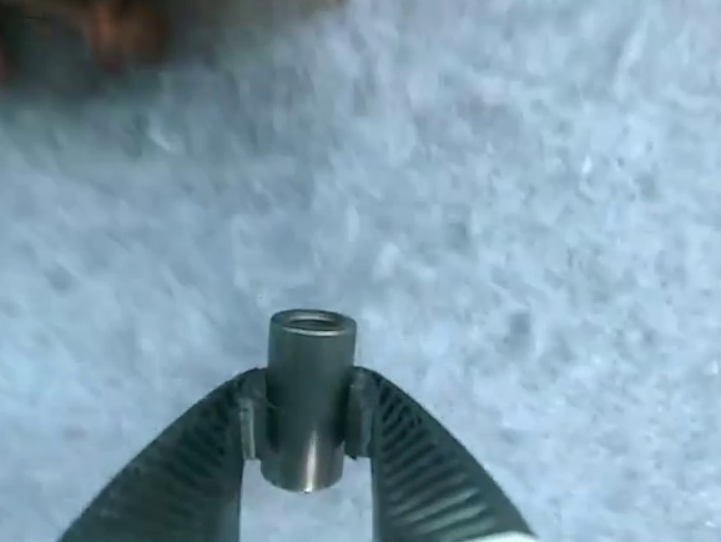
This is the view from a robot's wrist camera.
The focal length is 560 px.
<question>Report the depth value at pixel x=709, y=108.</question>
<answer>It's 12.2 centimeters away.</answer>
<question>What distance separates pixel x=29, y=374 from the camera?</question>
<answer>About 14.4 centimeters.</answer>
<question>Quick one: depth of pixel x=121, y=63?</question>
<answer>Maybe 12.3 centimeters.</answer>
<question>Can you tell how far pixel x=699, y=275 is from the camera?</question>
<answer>Roughly 13.0 centimeters from the viewpoint.</answer>
